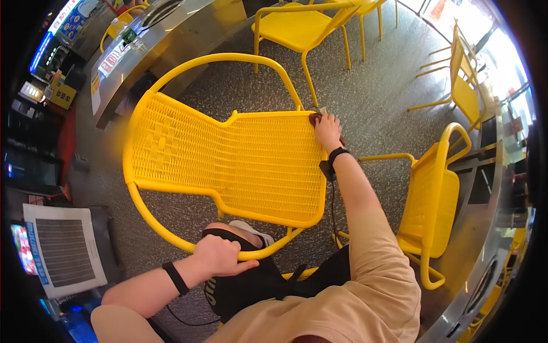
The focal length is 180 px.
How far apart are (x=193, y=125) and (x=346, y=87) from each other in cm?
107.5

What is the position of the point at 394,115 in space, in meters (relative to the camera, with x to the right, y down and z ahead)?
(0.935, -0.366, 1.066)

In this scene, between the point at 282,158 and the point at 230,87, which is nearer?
the point at 282,158

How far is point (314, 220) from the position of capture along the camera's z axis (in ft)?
1.92

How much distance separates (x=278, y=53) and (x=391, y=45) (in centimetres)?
121.2

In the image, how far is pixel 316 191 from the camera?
1.980 feet

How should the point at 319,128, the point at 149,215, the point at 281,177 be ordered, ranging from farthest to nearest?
the point at 281,177, the point at 319,128, the point at 149,215

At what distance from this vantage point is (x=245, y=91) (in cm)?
116.9

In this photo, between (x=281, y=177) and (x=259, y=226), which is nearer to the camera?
(x=281, y=177)

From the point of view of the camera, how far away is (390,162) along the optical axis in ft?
3.37

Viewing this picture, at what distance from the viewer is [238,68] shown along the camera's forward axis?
1216 mm

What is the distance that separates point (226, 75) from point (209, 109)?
1.019 ft

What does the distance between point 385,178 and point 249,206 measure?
3.060ft

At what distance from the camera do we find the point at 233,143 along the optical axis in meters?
0.66

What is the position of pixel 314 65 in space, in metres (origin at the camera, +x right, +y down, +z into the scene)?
(0.320, -0.746, 1.160)

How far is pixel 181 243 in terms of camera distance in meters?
0.33

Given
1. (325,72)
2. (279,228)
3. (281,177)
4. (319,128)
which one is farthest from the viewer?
(325,72)

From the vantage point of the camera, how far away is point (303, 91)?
1117 mm

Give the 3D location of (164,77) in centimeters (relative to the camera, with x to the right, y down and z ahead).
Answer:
(-30.3, -24.0, 38.2)

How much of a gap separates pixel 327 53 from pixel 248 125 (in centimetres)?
106.0

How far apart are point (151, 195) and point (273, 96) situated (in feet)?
3.87

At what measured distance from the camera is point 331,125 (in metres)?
0.57

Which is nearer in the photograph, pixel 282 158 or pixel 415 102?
pixel 282 158
